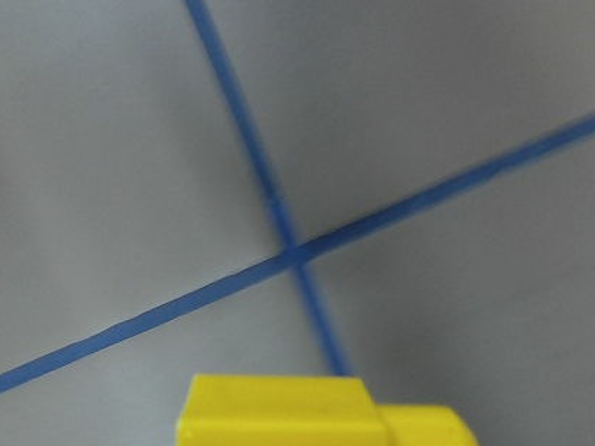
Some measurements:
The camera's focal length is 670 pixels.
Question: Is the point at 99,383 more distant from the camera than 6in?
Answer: yes

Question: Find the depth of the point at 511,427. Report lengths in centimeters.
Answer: 37.8cm

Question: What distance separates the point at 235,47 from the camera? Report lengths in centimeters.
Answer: 37.6cm

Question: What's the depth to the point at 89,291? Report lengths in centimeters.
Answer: 37.6cm

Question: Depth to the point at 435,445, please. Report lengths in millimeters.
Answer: 126mm

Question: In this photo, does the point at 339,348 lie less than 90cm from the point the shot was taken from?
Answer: yes

